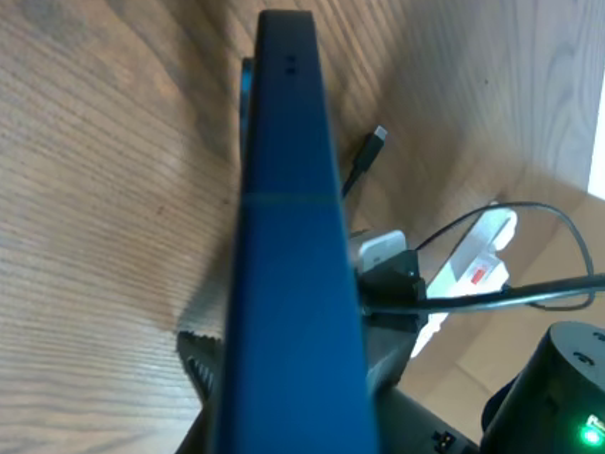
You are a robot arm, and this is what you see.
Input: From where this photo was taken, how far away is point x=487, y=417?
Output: 0.184 m
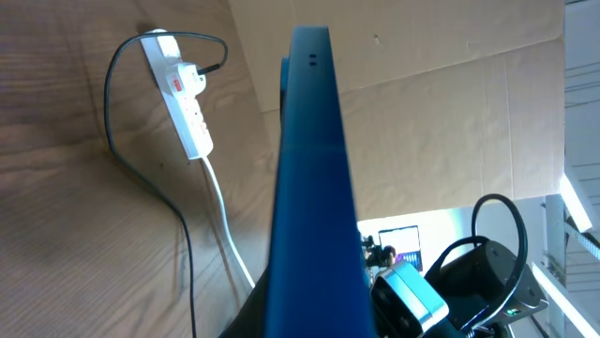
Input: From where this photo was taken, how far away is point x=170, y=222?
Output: 0.442 m
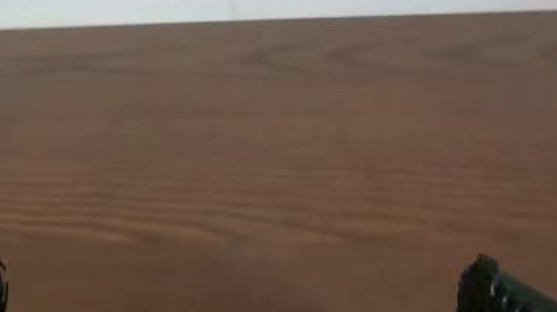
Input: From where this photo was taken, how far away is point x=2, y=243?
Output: 0.324 m
